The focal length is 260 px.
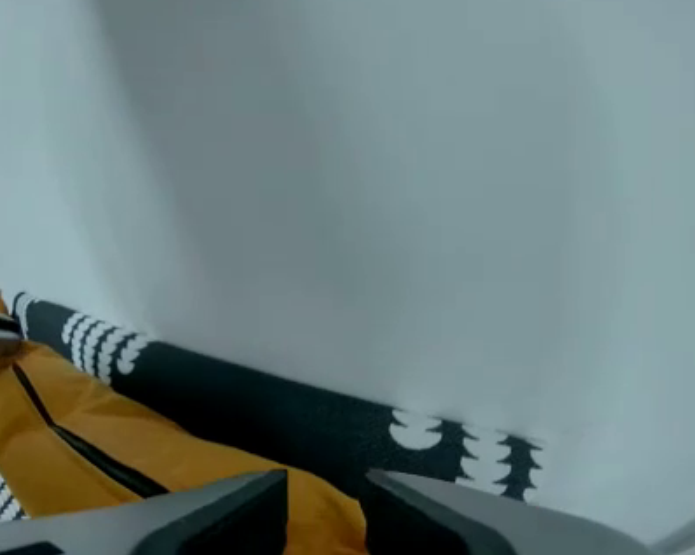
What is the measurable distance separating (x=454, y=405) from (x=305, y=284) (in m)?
0.154

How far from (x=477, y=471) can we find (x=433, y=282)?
0.149m

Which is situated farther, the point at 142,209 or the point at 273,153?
the point at 142,209

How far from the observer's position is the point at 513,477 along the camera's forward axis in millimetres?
153

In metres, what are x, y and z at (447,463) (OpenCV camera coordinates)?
(0.082, 0.139, 0.168)

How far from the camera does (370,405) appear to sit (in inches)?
8.41

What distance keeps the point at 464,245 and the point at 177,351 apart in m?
0.325

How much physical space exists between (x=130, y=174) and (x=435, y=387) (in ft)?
1.107

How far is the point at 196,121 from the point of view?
17.7cm

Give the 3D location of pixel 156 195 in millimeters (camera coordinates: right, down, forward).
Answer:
(-169, -83, 210)

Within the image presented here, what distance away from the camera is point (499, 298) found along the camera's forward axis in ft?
0.517

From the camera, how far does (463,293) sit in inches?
6.46

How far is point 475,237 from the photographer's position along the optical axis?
0.498ft

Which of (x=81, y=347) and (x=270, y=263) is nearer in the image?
(x=270, y=263)

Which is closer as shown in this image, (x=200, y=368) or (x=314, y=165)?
(x=314, y=165)

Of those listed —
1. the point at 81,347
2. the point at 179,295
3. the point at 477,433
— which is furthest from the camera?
the point at 81,347

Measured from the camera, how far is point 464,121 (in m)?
0.132

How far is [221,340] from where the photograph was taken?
251mm

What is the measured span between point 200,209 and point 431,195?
0.175 meters

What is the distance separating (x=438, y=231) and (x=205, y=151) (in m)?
0.175

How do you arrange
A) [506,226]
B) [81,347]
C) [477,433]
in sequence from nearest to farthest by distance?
[506,226]
[477,433]
[81,347]

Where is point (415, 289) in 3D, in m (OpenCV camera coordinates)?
(0.045, 0.007, 0.174)

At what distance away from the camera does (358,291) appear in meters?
0.188
